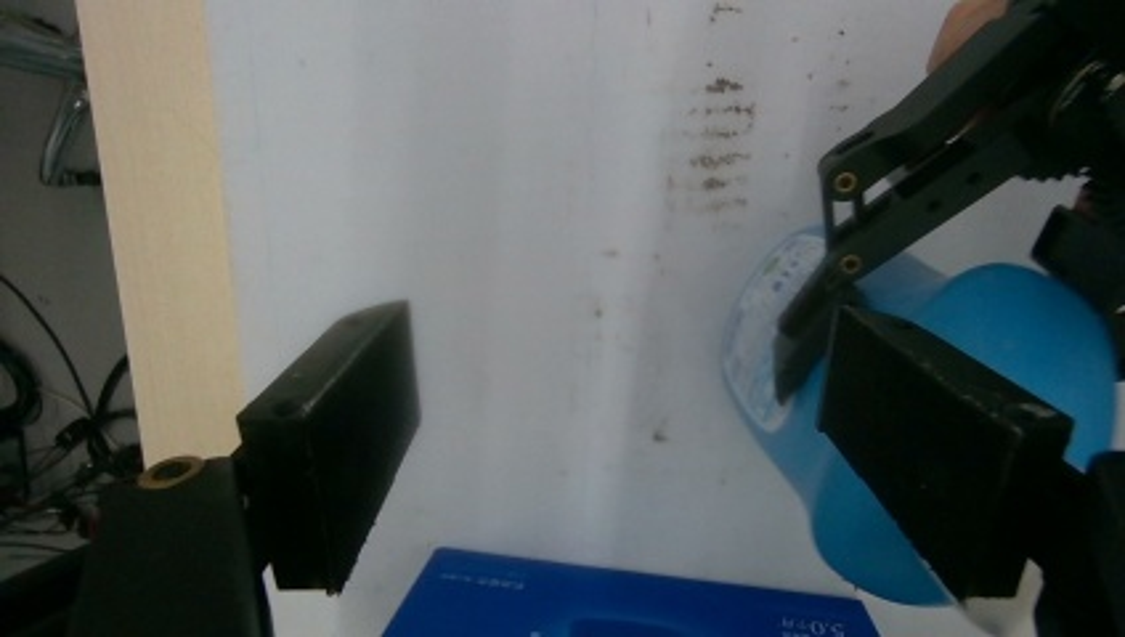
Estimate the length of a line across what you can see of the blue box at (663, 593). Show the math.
Real span ≈ 21.5 cm
Edge pixels: (409, 593), (802, 593)
Apparent span = 802 − 409 = 393 px
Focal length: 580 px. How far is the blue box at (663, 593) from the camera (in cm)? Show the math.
Depth = focal length × real span / apparent span = 580 × 21.5 / 393 = 31.7 cm
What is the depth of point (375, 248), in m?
0.311
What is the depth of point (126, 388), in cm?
115.7
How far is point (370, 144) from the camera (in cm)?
29.9
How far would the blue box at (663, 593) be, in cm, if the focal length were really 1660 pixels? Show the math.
Depth = focal length × real span / apparent span = 1660 × 21.5 / 393 = 90.8 cm
